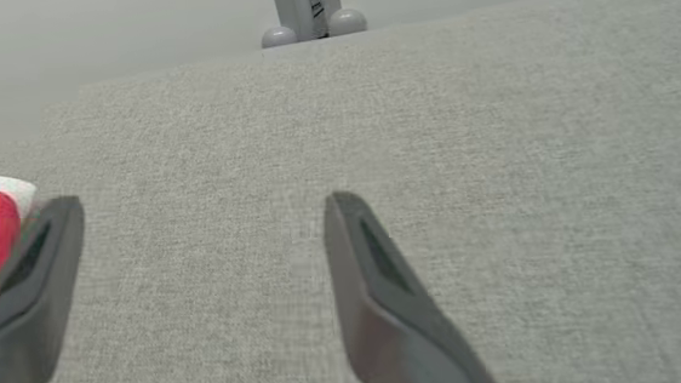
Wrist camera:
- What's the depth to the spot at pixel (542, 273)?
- 20 centimetres
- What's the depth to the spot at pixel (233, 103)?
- 30 centimetres
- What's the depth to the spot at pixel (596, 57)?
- 28 centimetres
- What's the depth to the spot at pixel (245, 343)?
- 19 centimetres
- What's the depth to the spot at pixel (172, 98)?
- 31 centimetres
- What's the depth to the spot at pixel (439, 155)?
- 24 centimetres
